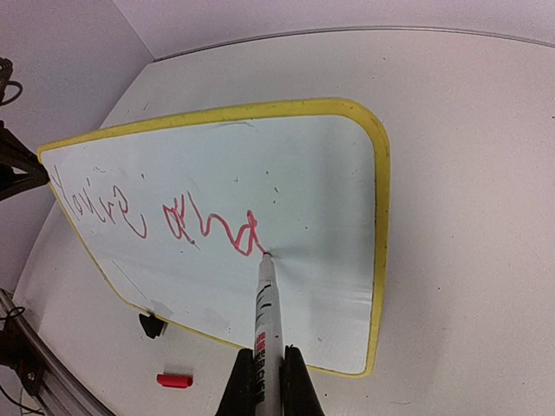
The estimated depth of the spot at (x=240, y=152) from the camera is 0.13 meters.
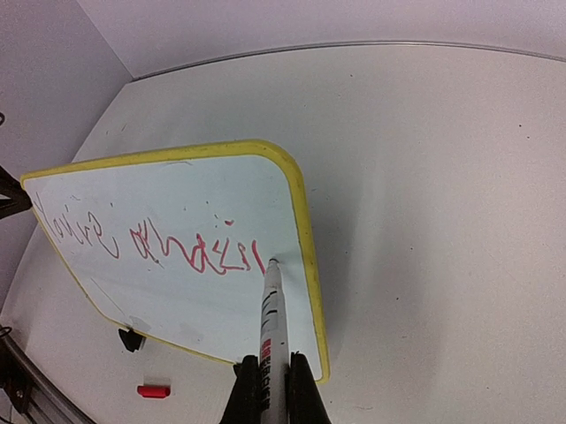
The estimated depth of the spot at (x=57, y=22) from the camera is 0.52 meters.
